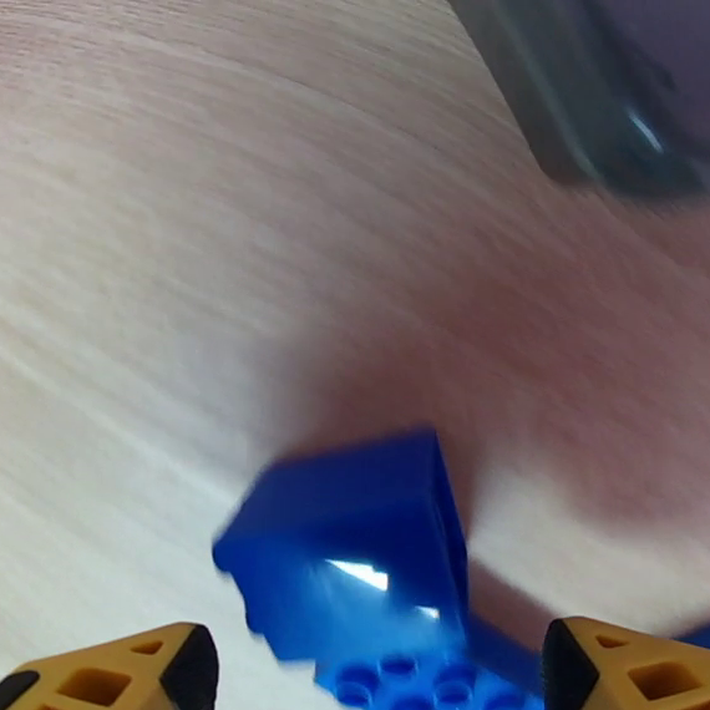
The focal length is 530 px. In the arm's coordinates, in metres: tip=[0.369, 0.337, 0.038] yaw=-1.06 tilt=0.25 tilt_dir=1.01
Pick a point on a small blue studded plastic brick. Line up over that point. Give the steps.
Small blue studded plastic brick: at (343, 551)
Where the gripper would land: (383, 653)
Error right in the picture: about -0.006 m
Error up in the picture: about 0.025 m
Picture right, in the arm's axes = (cos(yaw), sin(yaw)) = (cos(-1.06), sin(-1.06)) = (0.489, -0.872)
Picture up, in the arm's axes = (-sin(yaw), cos(yaw)) = (0.872, 0.489)
Move = error right * picture right + error up * picture up = -0.006 * (0.489, -0.872) + 0.025 * (0.872, 0.489) = (0.019, 0.017) m
Goal = tip + move = (0.369, 0.337) + (0.019, 0.017) = (0.388, 0.354) m
Distance to move = sqrt(0.019^2 + 0.017^2) = 0.025 m
Already lined up (within 0.02 m)? 0.025 >= 0.02, so no
